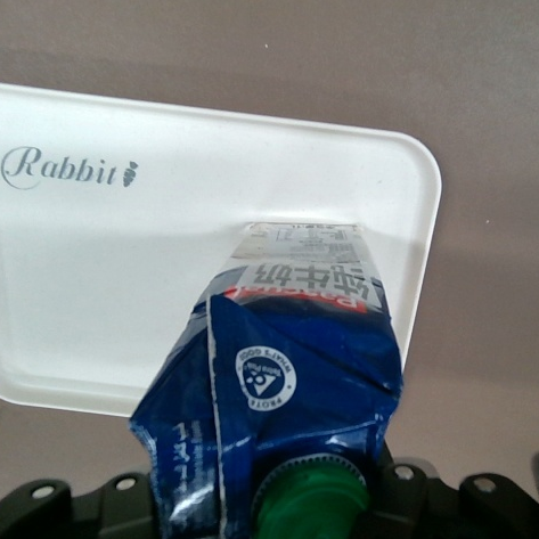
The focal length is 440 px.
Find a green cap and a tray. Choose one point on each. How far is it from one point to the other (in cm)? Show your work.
Green cap: pixel (307, 505), depth ≈ 9.4 cm
Tray: pixel (84, 283), depth ≈ 29.9 cm
Gap in the image plane ≈ 16.1 cm
Depth gap = 29.9 - 9.4 = 20.5 cm
Straight-line distance = √(gap in the image plane² + depth gap²) = √(16.1² + 20.5²) = 26.1 cm
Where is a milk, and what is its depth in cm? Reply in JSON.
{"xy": [283, 361], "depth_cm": 11.3}
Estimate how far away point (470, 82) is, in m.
0.260
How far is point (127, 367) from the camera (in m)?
0.321
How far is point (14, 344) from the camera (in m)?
0.317
